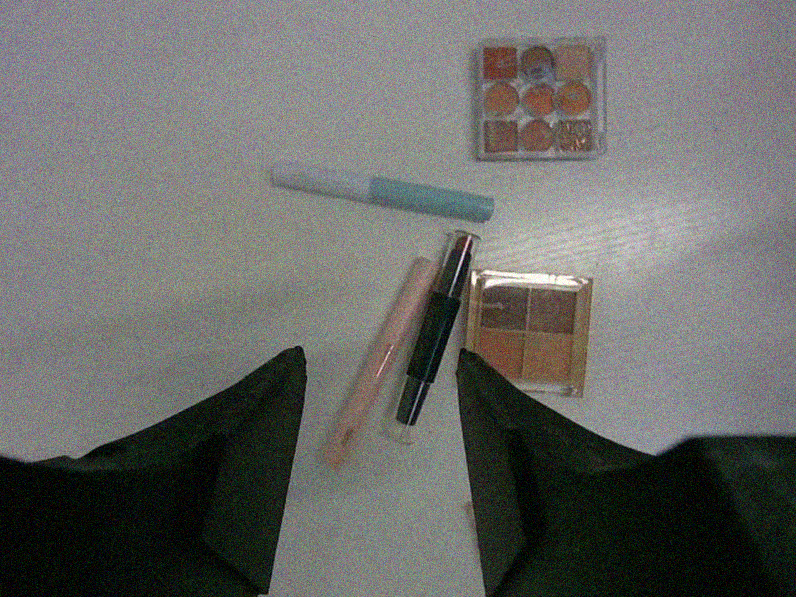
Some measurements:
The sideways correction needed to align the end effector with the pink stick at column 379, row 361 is 0.6 cm left.
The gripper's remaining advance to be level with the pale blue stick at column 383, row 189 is 13.9 cm.
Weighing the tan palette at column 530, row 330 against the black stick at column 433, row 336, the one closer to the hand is the black stick.
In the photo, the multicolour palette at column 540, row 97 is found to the right of the gripper.
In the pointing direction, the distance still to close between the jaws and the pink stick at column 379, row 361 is 6.9 cm.
